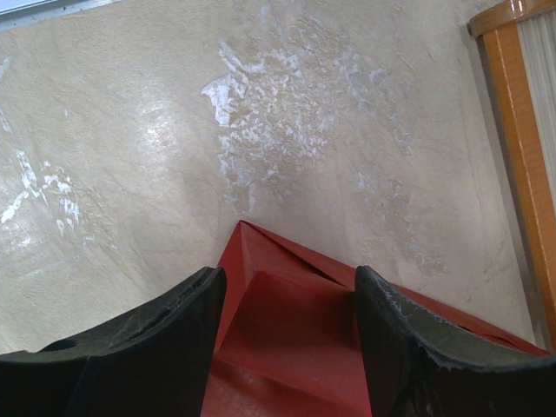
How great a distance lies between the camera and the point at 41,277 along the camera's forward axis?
19.5 cm

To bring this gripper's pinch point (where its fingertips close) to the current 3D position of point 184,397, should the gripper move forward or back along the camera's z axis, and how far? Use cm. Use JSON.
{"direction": "back", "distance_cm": 4.6}

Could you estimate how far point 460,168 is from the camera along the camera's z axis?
0.235 metres

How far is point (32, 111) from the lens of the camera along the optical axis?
187 millimetres

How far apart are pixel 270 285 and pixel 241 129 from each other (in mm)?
99

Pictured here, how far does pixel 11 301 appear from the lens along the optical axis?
0.194 metres

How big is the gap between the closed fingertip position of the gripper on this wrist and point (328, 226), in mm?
80

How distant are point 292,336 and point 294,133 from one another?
117 mm

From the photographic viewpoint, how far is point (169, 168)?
20.2 cm

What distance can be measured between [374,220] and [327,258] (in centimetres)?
3.9

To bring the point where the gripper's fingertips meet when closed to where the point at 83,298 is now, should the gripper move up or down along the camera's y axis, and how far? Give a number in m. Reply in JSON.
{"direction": "down", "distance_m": 0.021}

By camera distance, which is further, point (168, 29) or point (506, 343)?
point (506, 343)

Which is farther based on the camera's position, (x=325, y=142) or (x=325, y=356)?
(x=325, y=142)

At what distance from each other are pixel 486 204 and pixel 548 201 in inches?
1.47

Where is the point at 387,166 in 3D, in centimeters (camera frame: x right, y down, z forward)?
(6.7, -2.6, 22.5)

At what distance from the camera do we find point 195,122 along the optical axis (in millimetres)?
201

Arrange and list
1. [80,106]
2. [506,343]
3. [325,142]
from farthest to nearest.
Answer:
1. [506,343]
2. [325,142]
3. [80,106]

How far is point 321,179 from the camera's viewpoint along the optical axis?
0.715 feet

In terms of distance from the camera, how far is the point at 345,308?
14.2cm

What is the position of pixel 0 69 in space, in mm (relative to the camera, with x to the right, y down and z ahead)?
(-128, -64, 183)

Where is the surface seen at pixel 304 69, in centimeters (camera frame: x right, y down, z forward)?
(1.5, -7.8, 20.9)

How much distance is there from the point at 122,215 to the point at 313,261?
0.335 ft

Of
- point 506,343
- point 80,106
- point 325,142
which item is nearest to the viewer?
point 80,106

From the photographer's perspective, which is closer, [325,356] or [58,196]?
[325,356]

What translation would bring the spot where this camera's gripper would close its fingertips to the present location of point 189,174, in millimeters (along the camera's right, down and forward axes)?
(-51, -44, 56)

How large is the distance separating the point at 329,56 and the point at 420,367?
0.186 m

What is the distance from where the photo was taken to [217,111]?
0.665 ft
